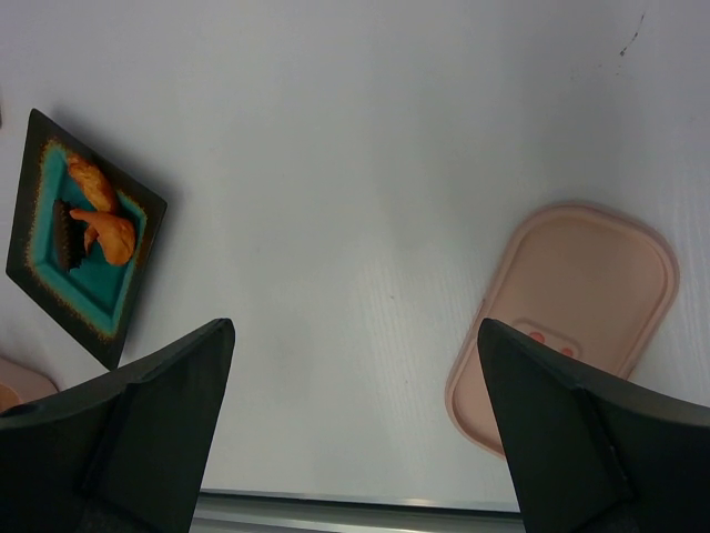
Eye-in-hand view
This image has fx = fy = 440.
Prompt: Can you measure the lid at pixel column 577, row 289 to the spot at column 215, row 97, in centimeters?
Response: 32.8 centimeters or so.

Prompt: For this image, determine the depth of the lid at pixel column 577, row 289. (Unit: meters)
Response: The depth is 0.283 meters.

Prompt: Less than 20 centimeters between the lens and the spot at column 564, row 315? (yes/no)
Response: no

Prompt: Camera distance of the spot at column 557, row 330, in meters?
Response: It's about 0.292 meters away.

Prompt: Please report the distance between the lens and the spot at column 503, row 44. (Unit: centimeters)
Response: I'd say 28.0 centimeters.

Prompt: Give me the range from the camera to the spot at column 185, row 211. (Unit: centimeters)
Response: Depth: 41.1 centimeters.

